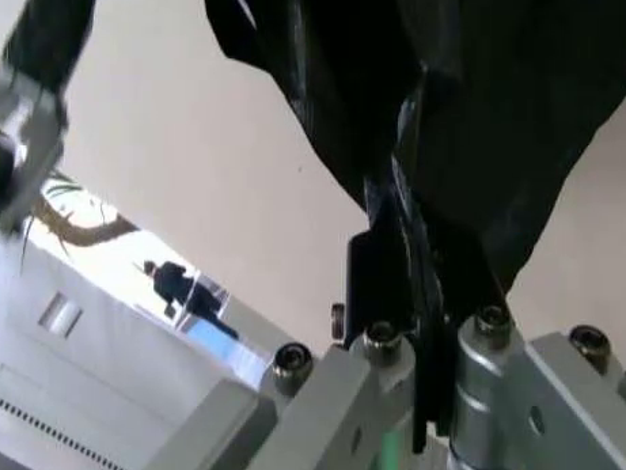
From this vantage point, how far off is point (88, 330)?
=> Somewhere near 122.0 centimeters.
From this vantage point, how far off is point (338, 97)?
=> Somewhere near 14.3 centimeters.
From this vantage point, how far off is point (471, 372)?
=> Somewhere near 9.0 centimeters.
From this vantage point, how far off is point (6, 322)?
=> Somewhere near 115.1 centimeters.
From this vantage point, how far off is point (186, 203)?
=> Somewhere near 62.9 centimeters.
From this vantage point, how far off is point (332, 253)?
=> Somewhere near 58.6 centimeters.
